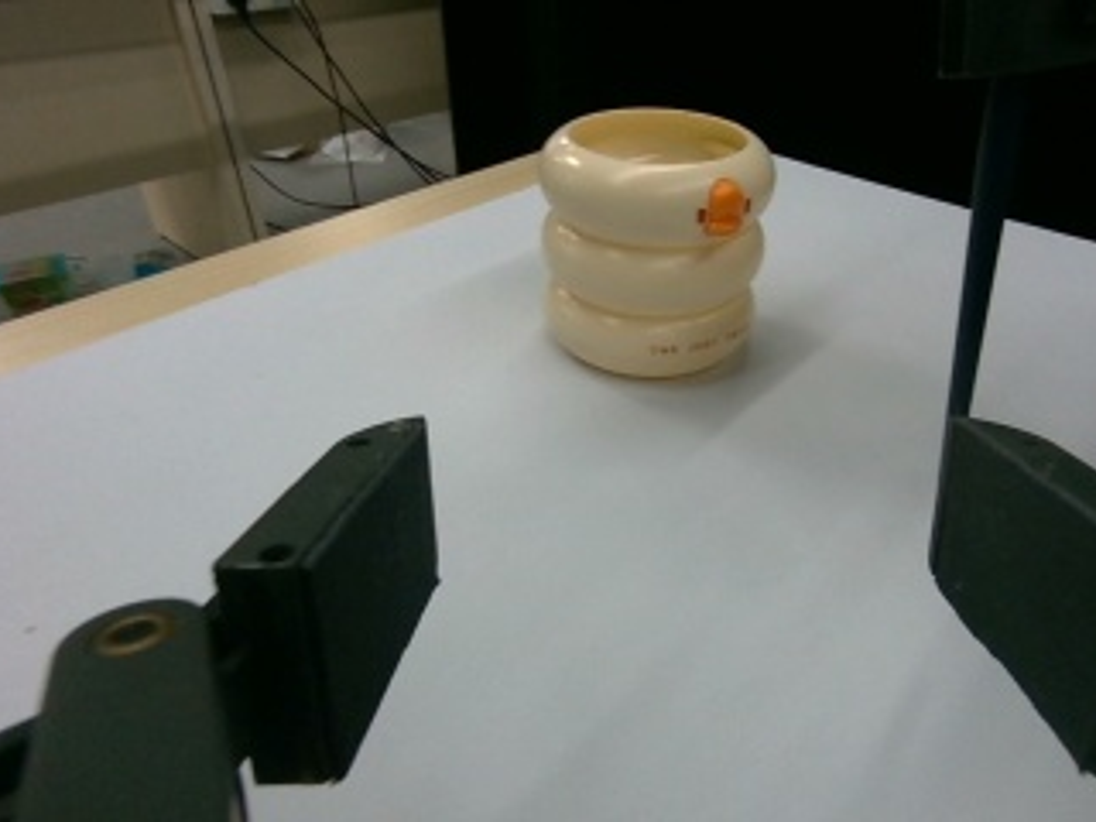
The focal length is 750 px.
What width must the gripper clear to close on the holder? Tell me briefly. About 0.097 metres.
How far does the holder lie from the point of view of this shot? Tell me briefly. 0.304 metres from the camera.
